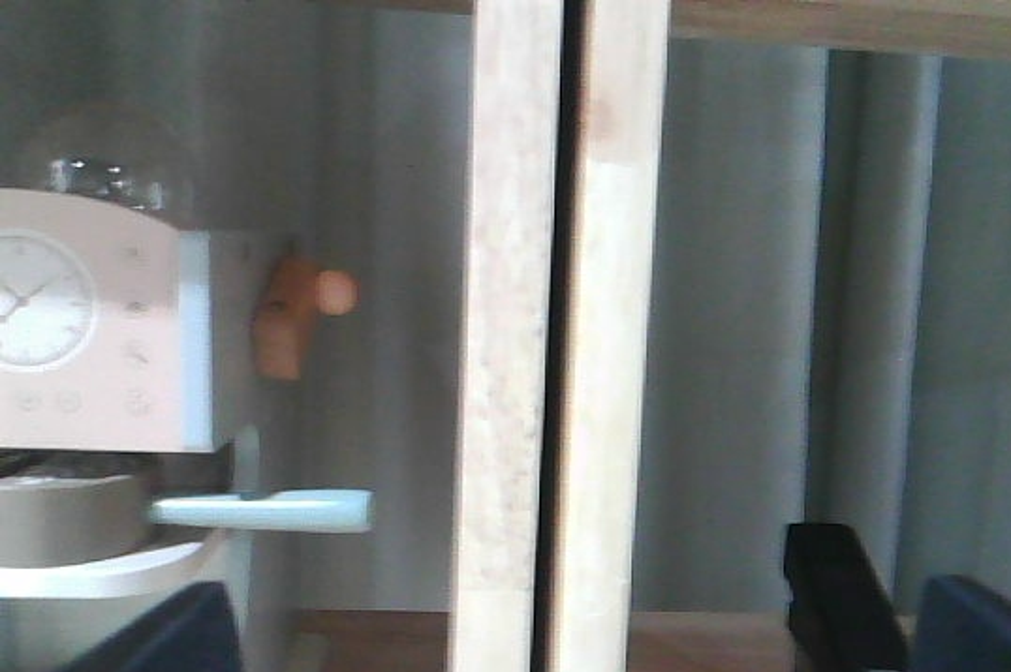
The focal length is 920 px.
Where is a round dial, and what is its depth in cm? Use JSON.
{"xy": [47, 295], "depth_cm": 27.1}
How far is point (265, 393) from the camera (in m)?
0.353
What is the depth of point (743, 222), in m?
0.593
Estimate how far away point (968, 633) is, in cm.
10.6
